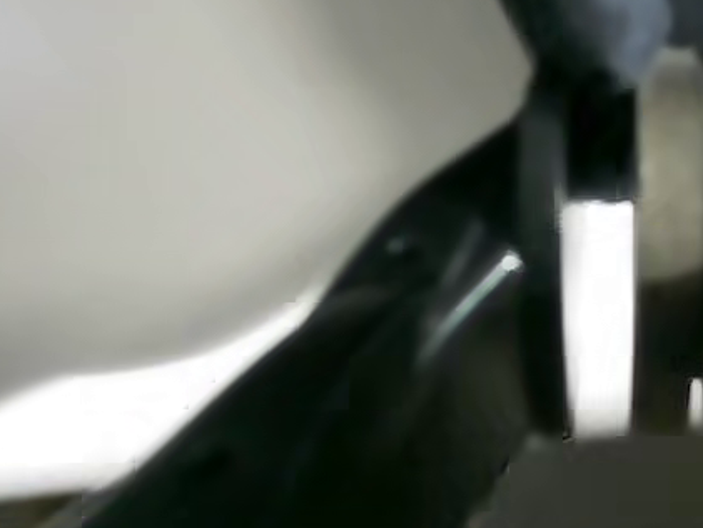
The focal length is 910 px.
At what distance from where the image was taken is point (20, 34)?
0.565ft

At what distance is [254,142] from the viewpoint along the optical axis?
15.9 centimetres

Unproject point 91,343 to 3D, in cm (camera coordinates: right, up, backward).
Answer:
(-4.5, -1.4, -19.2)

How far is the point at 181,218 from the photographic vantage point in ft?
0.56

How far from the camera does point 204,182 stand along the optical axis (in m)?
0.17

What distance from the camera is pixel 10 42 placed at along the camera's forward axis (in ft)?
0.57

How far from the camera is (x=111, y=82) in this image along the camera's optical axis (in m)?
0.17

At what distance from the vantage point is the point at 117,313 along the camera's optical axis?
186mm

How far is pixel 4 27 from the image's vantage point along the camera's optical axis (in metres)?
0.17

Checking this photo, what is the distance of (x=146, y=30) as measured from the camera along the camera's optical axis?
0.16 metres
